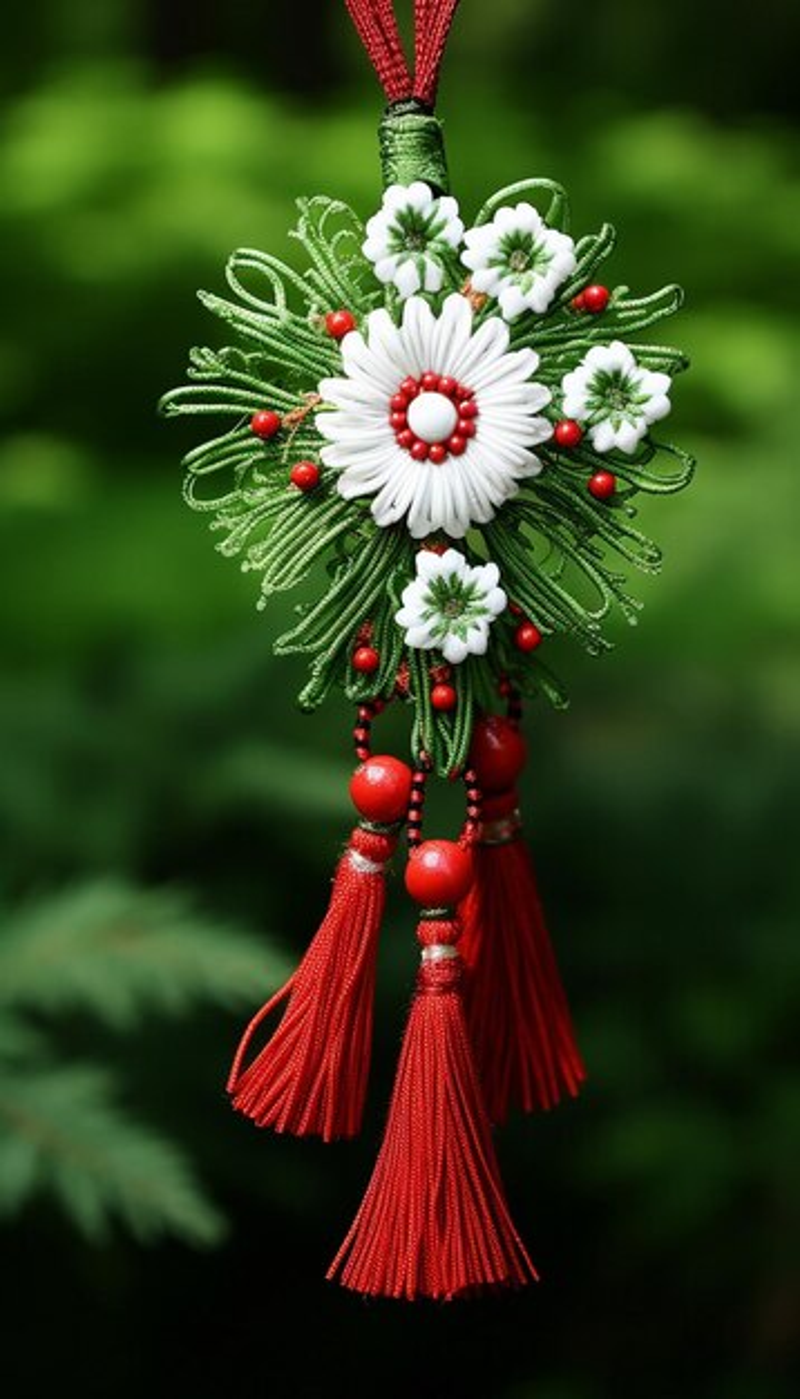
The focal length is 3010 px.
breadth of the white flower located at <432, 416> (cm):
4
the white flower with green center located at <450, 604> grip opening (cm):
2
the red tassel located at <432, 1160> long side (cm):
8
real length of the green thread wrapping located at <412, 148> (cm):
2
